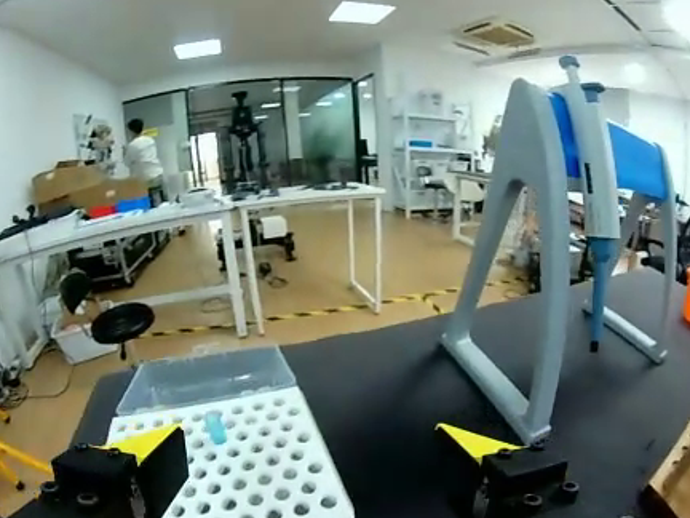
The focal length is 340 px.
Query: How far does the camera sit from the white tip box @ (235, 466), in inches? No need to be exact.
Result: roughly 6 in
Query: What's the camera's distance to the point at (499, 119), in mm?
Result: roughly 2493 mm
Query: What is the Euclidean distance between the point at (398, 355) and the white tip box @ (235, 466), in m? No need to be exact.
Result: roughly 0.23 m
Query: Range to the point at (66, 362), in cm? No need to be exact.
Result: roughly 145 cm
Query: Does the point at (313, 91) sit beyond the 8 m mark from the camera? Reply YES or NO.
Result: NO
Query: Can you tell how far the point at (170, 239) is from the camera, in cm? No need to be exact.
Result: roughly 402 cm
